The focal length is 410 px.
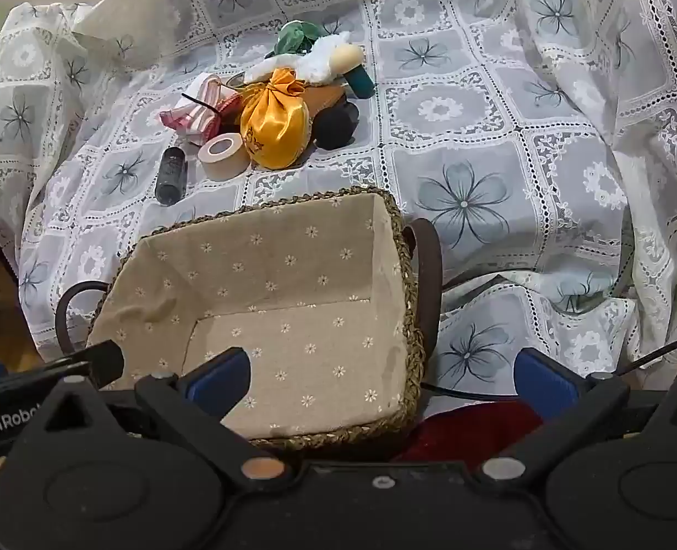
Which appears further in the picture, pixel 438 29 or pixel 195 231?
pixel 438 29

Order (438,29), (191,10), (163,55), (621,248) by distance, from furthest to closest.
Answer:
(163,55) → (191,10) → (438,29) → (621,248)

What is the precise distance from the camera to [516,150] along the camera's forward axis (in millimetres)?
303

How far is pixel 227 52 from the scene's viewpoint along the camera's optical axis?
1.894 ft

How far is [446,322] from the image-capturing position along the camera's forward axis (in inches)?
11.77

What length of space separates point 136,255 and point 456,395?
10.87 inches

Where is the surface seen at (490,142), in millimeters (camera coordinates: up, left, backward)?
(112, -127, -318)

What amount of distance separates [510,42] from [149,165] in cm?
45.6

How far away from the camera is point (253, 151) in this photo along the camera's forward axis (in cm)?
34.4

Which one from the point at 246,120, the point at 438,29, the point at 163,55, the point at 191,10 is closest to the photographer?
the point at 246,120

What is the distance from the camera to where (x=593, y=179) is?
10.92 inches

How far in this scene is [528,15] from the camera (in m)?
0.363

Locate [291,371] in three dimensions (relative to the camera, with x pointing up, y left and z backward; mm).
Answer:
(-75, 37, -312)

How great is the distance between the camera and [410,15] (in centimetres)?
50.0

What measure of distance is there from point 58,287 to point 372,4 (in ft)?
1.834

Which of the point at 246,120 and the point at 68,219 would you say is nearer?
the point at 246,120

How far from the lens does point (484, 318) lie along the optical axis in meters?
0.291

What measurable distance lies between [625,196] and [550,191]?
0.221 feet

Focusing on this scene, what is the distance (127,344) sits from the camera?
0.291 m

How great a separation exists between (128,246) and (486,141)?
13.27 inches

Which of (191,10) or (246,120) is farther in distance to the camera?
(191,10)

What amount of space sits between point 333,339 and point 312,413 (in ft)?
0.211

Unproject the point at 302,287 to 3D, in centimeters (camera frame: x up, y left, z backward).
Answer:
(-1.0, 3.0, -34.5)
